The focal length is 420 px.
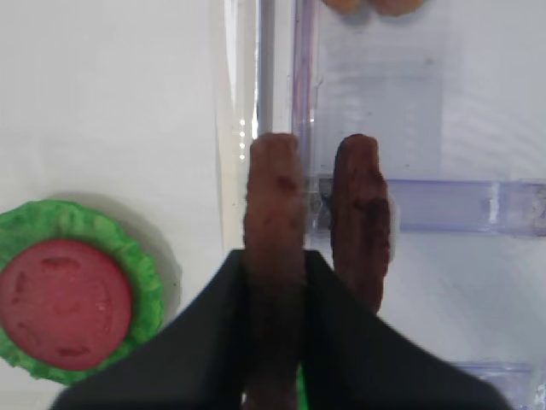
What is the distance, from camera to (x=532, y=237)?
26.7 centimetres

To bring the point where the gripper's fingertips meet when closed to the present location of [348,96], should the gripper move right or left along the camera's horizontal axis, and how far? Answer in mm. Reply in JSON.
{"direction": "right", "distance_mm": 45}

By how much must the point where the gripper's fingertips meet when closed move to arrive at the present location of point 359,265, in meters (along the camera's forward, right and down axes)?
(0.053, 0.036, 0.006)

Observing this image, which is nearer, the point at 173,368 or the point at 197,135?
the point at 173,368

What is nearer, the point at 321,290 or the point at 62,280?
the point at 321,290

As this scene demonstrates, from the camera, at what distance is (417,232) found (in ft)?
0.877

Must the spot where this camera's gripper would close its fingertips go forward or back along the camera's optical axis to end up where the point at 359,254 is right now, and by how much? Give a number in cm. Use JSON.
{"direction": "forward", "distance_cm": 5.1}

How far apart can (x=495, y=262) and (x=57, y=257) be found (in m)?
0.269

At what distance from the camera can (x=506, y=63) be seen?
0.248m

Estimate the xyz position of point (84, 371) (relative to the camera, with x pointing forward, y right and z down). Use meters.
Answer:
(0.260, -0.118, 0.111)

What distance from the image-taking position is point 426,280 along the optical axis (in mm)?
273

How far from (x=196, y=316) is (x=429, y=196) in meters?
0.214

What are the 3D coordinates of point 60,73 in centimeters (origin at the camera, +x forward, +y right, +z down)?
(25.2, -12.9, -7.1)

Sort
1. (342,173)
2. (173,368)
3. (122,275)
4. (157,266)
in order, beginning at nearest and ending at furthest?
1. (173,368)
2. (342,173)
3. (122,275)
4. (157,266)

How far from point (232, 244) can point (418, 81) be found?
15.3cm

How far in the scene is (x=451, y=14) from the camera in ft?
0.798

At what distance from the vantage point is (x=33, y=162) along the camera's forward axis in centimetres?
26.3

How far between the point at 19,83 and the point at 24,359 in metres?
0.169

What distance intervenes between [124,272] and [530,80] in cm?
26.8

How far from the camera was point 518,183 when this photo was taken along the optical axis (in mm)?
261

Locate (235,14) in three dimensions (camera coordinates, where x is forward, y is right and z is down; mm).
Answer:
(244, -24, -104)

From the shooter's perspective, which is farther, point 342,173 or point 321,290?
point 342,173

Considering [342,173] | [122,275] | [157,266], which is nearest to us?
[342,173]

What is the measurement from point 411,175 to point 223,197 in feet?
0.389

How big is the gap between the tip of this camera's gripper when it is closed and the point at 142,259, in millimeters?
150

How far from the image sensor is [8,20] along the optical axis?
246mm

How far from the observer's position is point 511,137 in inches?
10.07
